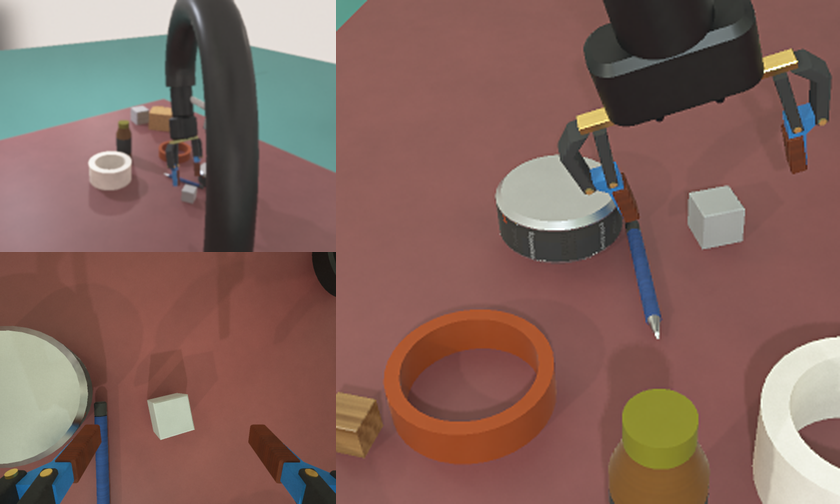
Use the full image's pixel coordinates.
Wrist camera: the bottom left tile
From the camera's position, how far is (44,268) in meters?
0.15

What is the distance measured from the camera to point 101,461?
144mm

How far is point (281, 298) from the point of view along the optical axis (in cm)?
21.1

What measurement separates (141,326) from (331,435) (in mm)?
255

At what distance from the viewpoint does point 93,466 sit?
0.15m

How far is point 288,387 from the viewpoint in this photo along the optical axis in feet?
0.69

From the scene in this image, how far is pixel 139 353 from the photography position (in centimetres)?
16.5

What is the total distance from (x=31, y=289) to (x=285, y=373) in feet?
0.83

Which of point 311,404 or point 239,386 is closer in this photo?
point 239,386

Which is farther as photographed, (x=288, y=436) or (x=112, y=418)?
(x=288, y=436)

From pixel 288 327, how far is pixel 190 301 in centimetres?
12.2

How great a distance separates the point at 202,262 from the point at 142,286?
0.07 meters

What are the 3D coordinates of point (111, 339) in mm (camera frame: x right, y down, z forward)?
(-48, -33, 159)

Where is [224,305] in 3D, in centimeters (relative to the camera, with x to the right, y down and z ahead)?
(5.8, -7.4, 19.0)

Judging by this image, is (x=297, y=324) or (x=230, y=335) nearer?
(x=230, y=335)

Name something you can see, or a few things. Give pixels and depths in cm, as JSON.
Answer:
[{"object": "cube", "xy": [171, 415], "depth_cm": 14.1}, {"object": "pen", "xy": [101, 454], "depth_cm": 14.4}, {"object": "can", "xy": [38, 395], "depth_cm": 11.2}]

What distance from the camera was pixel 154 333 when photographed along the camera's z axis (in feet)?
0.55

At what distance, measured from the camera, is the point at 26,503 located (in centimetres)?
6.6
